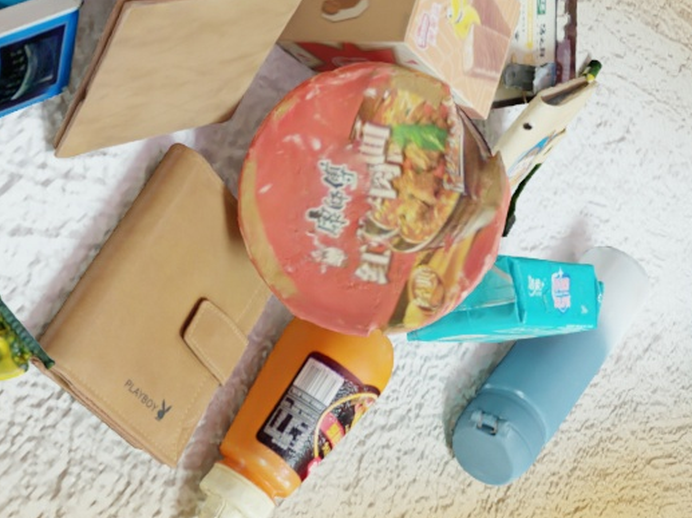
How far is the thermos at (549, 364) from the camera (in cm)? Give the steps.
Edges: (631, 256), (469, 474)
Physical size across the line of sight ≈ 20.3 cm
Apparent size = √((631 − 469)² + (474 − 256)²) = 272 px
Focal length ≈ 1230 px
Depth = focal length × physical size ÷ apparent size = 1230 × 20.3 ÷ 272 = 91.8 cm
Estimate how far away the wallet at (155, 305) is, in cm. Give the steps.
Edges: (231, 194), (85, 408)
Physical size across the line of sight ≈ 13.1 cm
Apparent size = √((231 − 85)² + (408 − 194)²) = 259 px
Depth = focal length × physical size ÷ apparent size = 1230 × 13.1 ÷ 259 = 62.2 cm
